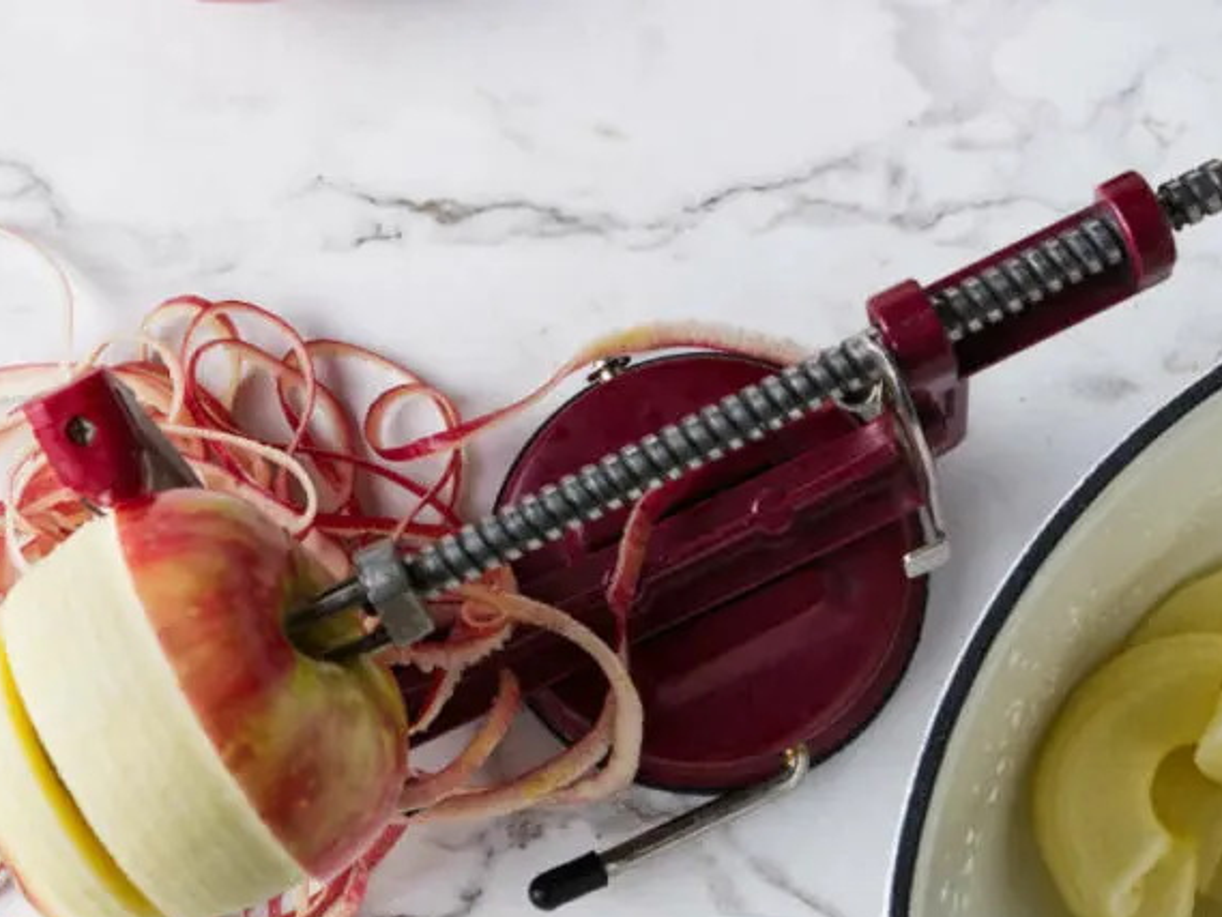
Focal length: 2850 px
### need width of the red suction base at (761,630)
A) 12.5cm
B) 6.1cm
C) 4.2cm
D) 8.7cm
D)

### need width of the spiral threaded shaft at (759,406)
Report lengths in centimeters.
0.9cm

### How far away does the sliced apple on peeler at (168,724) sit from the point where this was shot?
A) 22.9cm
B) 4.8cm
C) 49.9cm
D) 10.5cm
C)

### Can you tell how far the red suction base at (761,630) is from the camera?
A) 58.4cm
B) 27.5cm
A)

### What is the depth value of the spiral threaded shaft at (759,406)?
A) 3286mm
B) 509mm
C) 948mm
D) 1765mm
B)

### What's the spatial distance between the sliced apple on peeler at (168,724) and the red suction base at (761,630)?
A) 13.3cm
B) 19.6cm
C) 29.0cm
A)

